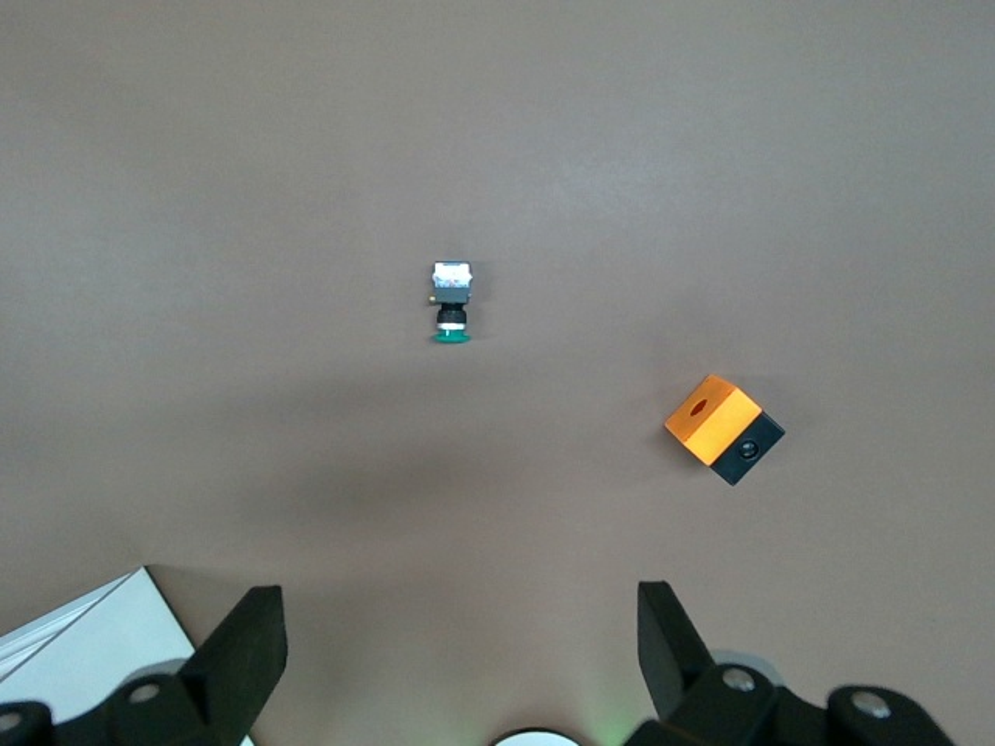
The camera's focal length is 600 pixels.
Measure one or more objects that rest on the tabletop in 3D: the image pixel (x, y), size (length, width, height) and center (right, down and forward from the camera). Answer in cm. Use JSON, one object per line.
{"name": "orange and black block", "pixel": [725, 428], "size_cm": [7.1, 7.1, 7.5], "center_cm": [21.4, 4.9, 58.4]}

